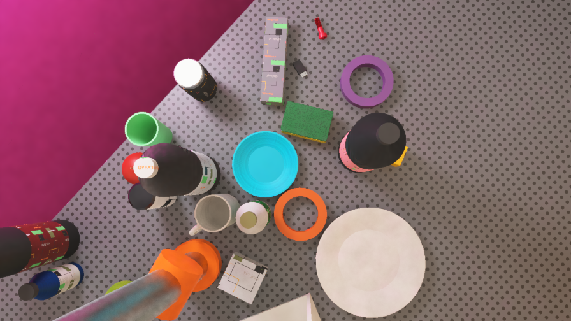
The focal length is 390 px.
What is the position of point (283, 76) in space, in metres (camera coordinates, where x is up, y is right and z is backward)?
(0.180, -0.005, -0.834)

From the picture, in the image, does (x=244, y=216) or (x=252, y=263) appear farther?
(x=252, y=263)

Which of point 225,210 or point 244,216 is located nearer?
point 244,216

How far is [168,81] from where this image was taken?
161.8 cm

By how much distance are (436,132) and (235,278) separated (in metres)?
0.533

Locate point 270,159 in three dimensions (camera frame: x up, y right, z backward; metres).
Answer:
(0.002, -0.033, -0.857)

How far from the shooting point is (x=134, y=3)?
1115 mm

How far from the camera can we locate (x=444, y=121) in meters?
0.849

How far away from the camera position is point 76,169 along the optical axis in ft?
5.046

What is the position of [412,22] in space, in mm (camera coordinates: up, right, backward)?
(306, 282, -866)

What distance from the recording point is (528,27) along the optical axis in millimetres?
854

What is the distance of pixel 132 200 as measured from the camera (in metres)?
0.733

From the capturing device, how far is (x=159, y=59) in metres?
1.437

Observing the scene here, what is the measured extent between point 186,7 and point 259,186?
0.808 metres

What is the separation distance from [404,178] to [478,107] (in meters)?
0.222

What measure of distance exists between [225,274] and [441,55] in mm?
665

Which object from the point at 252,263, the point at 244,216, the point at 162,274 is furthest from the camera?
the point at 252,263

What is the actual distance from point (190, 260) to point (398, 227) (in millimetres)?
428

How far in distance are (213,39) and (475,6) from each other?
1.099m

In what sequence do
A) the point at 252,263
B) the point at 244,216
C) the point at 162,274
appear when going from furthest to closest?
the point at 252,263 → the point at 244,216 → the point at 162,274

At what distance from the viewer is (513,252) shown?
82.4cm

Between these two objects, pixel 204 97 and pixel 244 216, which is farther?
pixel 204 97

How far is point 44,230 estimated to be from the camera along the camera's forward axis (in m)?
0.768
